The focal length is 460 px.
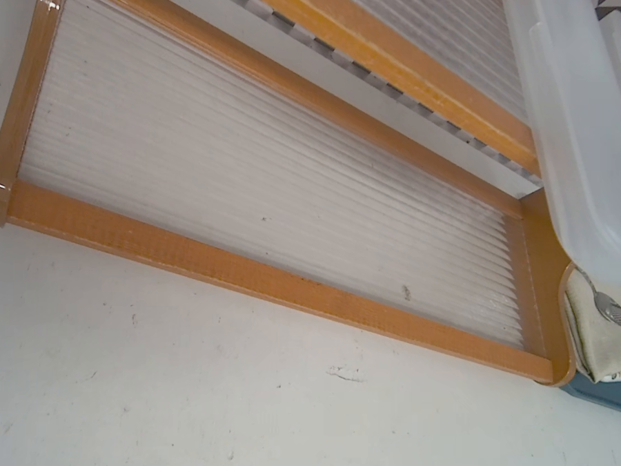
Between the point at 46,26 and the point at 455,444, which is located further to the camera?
the point at 455,444

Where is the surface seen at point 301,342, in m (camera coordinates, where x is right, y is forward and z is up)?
(-0.008, 0.330, -0.074)

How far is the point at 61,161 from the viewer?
0.806 feet

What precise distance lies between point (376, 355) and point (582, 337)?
287 millimetres

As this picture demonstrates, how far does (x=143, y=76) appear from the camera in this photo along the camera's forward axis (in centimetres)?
30.7

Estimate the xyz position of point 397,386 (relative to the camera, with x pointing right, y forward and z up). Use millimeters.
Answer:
(65, 376, -115)

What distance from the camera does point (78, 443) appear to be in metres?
0.21

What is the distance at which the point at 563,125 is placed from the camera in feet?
0.85

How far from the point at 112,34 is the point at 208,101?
0.08 m

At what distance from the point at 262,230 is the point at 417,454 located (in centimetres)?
20.1

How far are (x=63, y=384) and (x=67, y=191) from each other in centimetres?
10.0

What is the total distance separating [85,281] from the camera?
0.25 metres

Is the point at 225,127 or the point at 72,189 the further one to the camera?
the point at 225,127

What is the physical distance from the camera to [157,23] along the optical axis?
12.98 inches

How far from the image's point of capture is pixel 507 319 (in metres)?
0.47

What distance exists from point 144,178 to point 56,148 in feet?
0.18

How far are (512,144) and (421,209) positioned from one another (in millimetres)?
203

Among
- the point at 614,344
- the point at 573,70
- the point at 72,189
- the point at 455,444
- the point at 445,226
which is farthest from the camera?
the point at 614,344

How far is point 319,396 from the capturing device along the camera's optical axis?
32.5 cm

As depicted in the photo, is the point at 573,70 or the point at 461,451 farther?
the point at 461,451

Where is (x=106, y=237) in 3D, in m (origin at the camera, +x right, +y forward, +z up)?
(-0.112, 0.238, -0.003)

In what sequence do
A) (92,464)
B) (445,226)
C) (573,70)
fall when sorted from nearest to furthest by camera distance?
(92,464) → (573,70) → (445,226)

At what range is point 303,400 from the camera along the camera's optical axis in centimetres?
31.5
